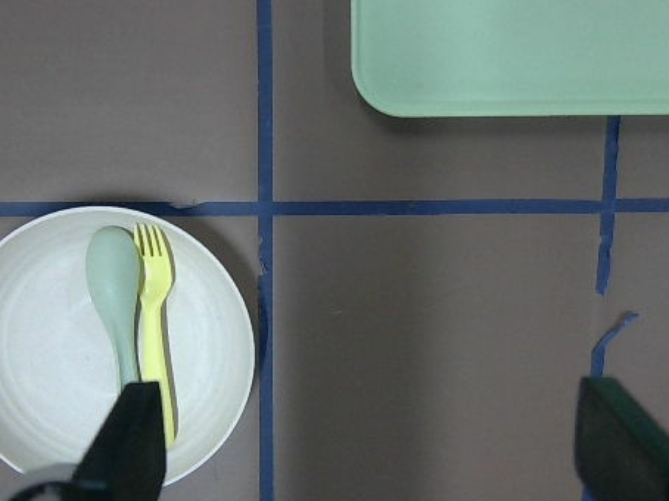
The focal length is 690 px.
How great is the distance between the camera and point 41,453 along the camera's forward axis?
1.595 feet

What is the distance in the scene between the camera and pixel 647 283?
0.501 m

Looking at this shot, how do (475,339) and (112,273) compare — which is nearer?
(112,273)

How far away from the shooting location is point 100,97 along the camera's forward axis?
17.81 inches

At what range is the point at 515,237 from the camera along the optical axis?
0.488 m

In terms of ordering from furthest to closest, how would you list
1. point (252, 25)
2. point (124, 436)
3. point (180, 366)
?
1. point (180, 366)
2. point (252, 25)
3. point (124, 436)

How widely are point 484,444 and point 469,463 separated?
18 mm

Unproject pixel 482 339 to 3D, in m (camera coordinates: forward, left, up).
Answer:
(0.499, -0.106, -0.064)

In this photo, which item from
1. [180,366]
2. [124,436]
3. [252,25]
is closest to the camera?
[124,436]

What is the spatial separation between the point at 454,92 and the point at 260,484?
0.312m

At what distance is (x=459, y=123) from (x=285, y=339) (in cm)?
19.4

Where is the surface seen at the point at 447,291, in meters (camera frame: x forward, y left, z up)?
(0.491, -0.080, -0.029)

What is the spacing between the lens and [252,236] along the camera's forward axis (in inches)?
18.78

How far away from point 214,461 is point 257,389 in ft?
0.206

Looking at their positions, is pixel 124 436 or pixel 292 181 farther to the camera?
pixel 292 181

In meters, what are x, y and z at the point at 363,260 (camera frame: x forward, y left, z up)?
(0.484, -0.020, -0.007)

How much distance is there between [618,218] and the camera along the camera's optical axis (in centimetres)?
49.1

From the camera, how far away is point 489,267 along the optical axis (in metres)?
0.490

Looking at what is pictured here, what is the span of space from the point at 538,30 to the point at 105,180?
1.015ft

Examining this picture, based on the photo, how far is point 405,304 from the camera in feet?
1.611

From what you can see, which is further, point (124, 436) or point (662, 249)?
point (662, 249)

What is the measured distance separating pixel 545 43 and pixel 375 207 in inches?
6.26

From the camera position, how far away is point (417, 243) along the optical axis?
0.484 m
